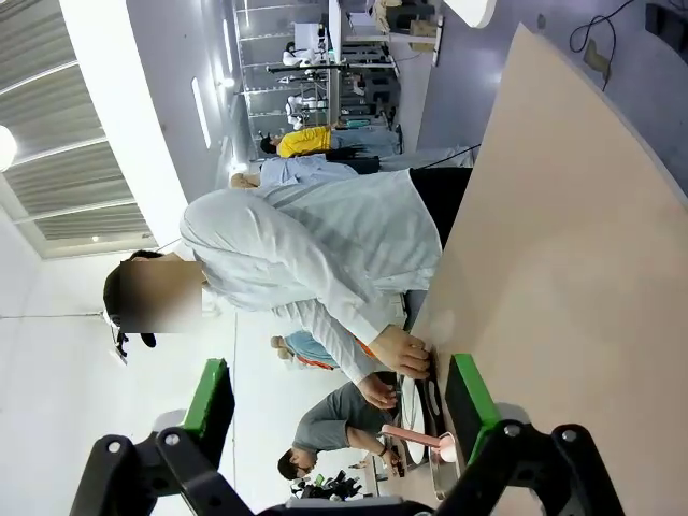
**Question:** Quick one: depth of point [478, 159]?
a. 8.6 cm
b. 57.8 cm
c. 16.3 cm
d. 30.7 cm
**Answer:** b

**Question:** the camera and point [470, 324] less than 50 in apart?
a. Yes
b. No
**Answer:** a

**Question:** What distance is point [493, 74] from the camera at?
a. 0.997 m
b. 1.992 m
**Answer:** b

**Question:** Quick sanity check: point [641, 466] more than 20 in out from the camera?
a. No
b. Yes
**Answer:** a

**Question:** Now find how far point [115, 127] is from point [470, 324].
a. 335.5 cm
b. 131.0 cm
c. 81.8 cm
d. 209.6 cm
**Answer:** a

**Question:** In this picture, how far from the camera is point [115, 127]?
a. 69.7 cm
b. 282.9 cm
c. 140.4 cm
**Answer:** b

